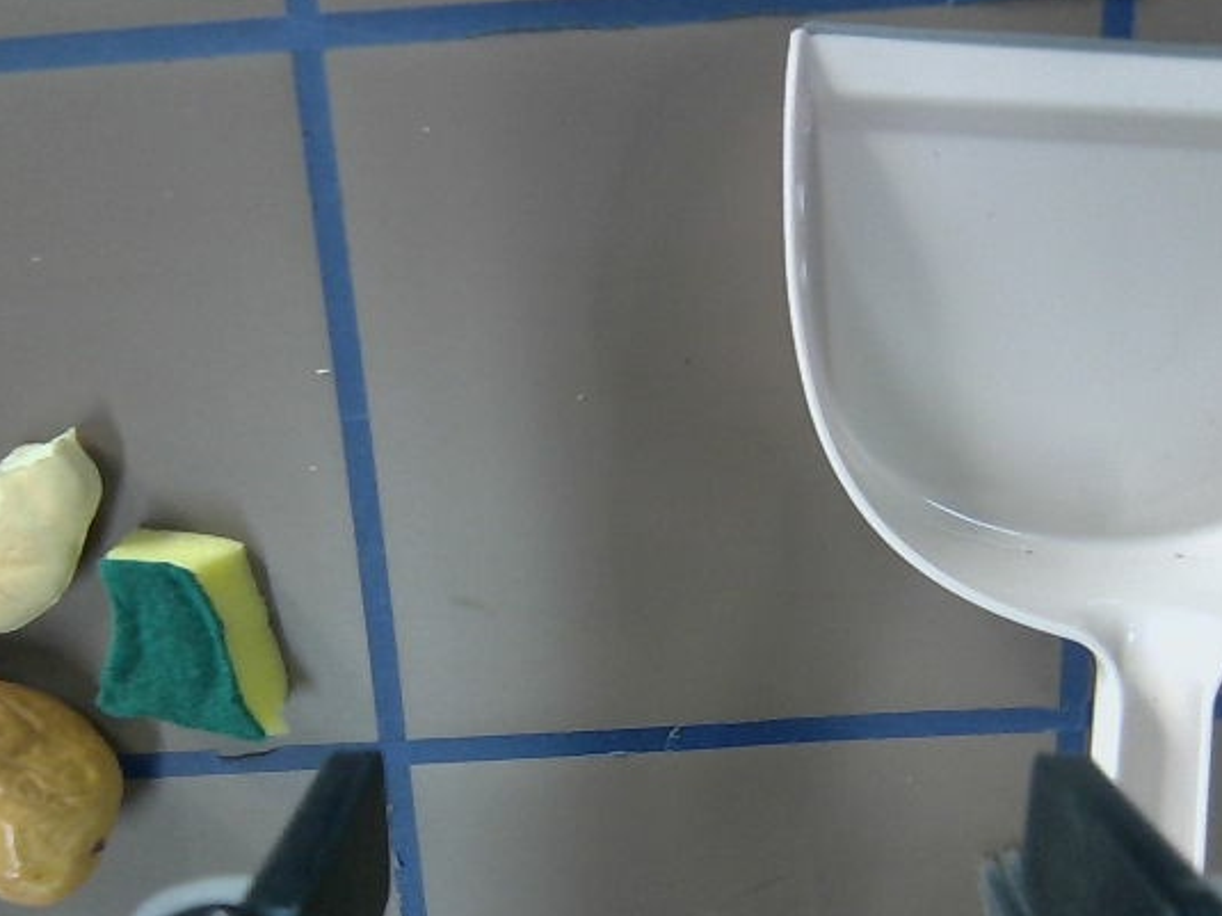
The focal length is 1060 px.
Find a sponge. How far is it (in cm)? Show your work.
Position in the image: (193, 659)
Edges: (192, 726), (196, 532)
Size in the image = sqrt((196 - 192)^2 + (726 - 532)^2) = 194 px
True size ≈ 6.2 cm
Depth = focal length * true size / size in the image = 1060 * 6.2 / 194 = 33.9 cm
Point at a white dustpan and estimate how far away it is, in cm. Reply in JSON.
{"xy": [1065, 247], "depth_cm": 32.7}
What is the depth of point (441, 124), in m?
0.321
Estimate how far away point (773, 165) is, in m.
0.322
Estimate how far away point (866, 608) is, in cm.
35.2
